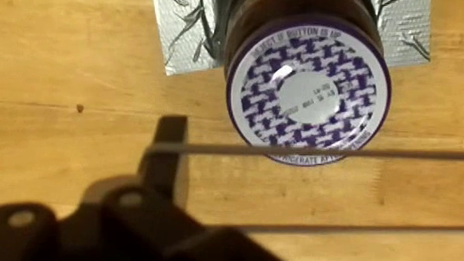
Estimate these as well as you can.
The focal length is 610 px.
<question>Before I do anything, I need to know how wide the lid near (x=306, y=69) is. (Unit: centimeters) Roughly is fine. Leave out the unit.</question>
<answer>6</answer>
